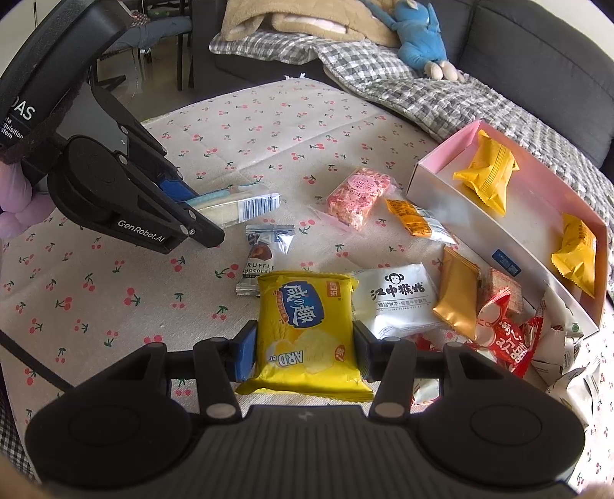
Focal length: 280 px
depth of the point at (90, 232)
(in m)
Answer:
0.210
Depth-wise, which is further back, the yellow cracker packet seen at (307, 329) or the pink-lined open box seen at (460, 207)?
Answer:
pink-lined open box
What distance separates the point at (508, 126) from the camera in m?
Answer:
0.354
